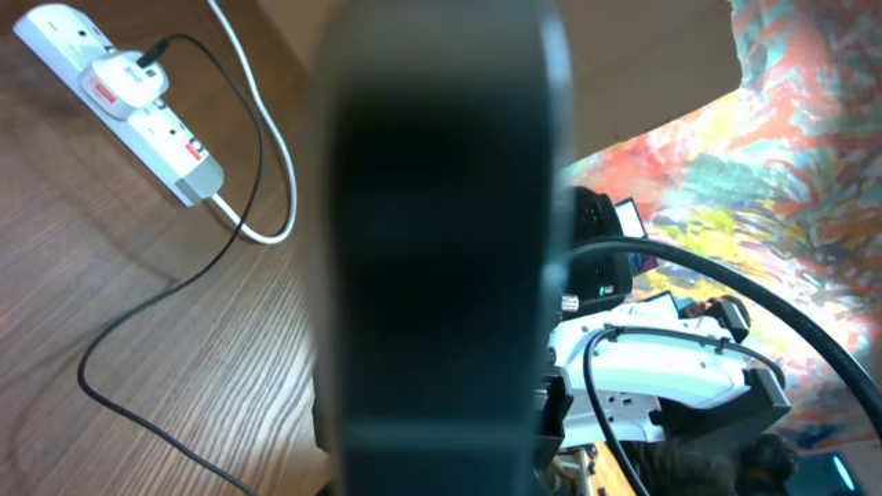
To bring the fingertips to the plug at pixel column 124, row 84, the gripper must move 27.9 centimetres left, 3.1 centimetres up and 34.1 centimetres forward.
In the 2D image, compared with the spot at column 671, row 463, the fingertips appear higher.
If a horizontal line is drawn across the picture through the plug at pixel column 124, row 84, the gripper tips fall below it.
